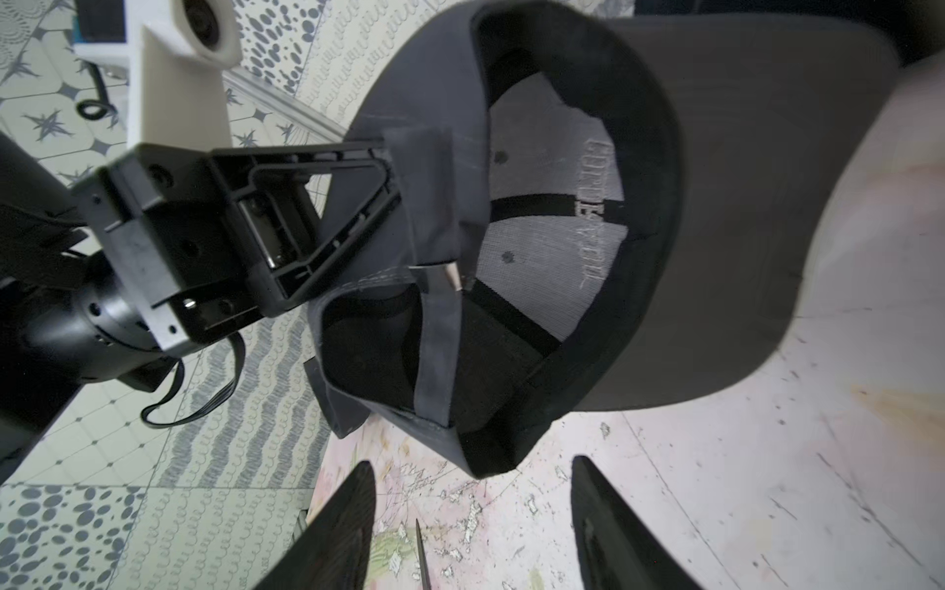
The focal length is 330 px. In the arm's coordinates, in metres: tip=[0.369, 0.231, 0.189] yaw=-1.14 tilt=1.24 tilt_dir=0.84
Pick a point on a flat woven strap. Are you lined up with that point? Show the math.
Flat woven strap: pixel (435, 347)
Where the gripper would land if it went straight down: (698, 502)
Error right in the picture ≈ -0.029 m
Error up in the picture ≈ 0.049 m
Picture right, in the arm's axes = (cos(yaw), sin(yaw)) = (cos(-1.14), sin(-1.14)) = (0.418, -0.909)
Picture up, in the arm's axes = (-sin(yaw), cos(yaw)) = (0.909, 0.418)
Move = error right * picture right + error up * picture up = -0.029 * (0.418, -0.909) + 0.049 * (0.909, 0.418) = (0.032, 0.047) m
Target = tip + move = (0.369, 0.231) + (0.032, 0.047) = (0.401, 0.278) m
Distance to move = sqrt(0.032^2 + 0.047^2) = 0.057 m
Lined up (within 0.02 m)? 0.057 >= 0.02, so no
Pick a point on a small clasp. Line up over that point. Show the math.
Small clasp: pixel (453, 276)
Where the gripper would land if it went straight down: (698, 502)
Error right in the picture ≈ -0.003 m
Error up in the picture ≈ 0.064 m
Picture right, in the arm's axes = (cos(yaw), sin(yaw)) = (cos(-1.14), sin(-1.14)) = (0.418, -0.909)
Picture up, in the arm's axes = (-sin(yaw), cos(yaw)) = (0.909, 0.418)
Move = error right * picture right + error up * picture up = -0.003 * (0.418, -0.909) + 0.064 * (0.909, 0.418) = (0.057, 0.029) m
Target = tip + move = (0.369, 0.231) + (0.057, 0.029) = (0.426, 0.260) m
Distance to move = sqrt(0.057^2 + 0.029^2) = 0.064 m
Lined up to begin with (within 0.02 m)? 0.064 >= 0.02, so no
